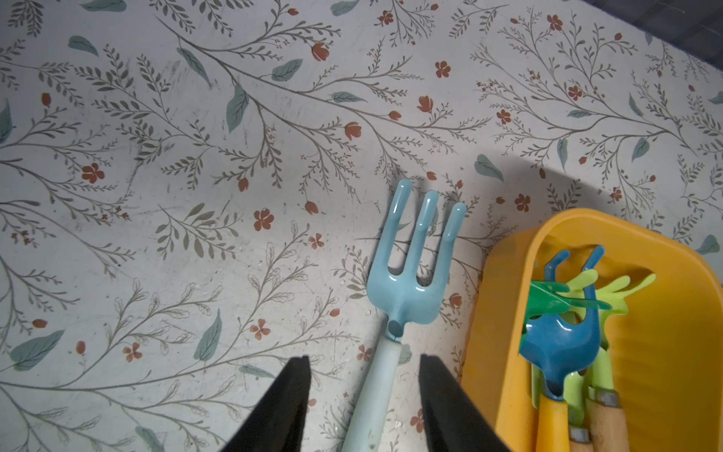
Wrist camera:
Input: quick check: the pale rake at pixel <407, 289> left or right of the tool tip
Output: Right.
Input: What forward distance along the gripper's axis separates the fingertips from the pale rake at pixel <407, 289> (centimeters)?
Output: About 10.0 centimeters.
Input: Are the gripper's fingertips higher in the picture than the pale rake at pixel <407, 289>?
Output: No.
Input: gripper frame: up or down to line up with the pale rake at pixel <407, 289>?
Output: Down.
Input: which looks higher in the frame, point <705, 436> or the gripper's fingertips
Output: The gripper's fingertips.
